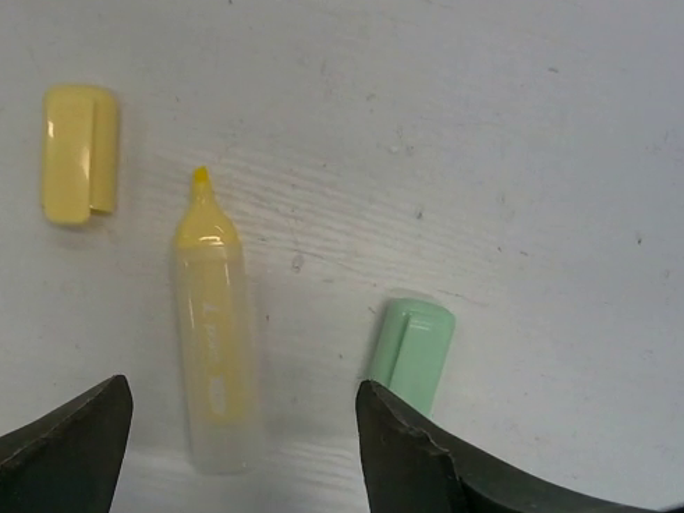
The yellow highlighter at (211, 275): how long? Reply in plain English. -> The maximum extent of the yellow highlighter at (211, 275) is roughly 0.108 m.
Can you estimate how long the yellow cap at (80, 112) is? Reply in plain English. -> Tip to tip, the yellow cap at (80, 112) measures about 0.044 m.
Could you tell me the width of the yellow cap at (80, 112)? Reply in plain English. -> The real-world width of the yellow cap at (80, 112) is close to 0.022 m.
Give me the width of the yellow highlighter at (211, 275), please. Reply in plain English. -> The breadth of the yellow highlighter at (211, 275) is about 0.024 m.
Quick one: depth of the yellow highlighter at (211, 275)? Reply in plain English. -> Looking through the camera, the yellow highlighter at (211, 275) is about 0.187 m away.
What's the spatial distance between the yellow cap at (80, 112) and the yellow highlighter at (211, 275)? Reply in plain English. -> distance from the yellow cap at (80, 112) to the yellow highlighter at (211, 275) is roughly 0.066 m
